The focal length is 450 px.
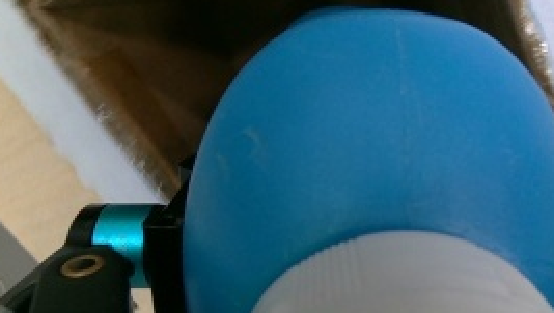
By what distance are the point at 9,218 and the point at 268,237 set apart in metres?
0.308

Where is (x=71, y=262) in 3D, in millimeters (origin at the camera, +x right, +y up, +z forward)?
(-39, -20, 87)

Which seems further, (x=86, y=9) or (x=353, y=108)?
(x=86, y=9)

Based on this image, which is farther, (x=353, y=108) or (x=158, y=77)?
(x=158, y=77)

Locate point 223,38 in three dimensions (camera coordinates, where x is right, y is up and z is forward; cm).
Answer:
(-3.0, 6.7, 26.0)

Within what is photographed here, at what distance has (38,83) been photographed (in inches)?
11.37

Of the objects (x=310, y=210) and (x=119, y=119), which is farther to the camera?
(x=119, y=119)

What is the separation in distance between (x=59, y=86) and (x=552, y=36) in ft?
0.978

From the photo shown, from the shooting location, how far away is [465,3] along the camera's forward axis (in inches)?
5.69

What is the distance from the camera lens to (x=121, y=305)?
75 millimetres

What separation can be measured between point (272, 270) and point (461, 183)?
38 millimetres

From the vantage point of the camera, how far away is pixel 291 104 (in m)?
0.086

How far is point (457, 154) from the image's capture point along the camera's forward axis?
8.0 cm

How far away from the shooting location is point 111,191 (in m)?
0.308

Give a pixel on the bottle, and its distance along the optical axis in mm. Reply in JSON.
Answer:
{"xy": [378, 150], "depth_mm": 80}

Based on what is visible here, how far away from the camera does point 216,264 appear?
87 millimetres

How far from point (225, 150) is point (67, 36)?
5.0 cm

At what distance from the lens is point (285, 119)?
8.5 cm
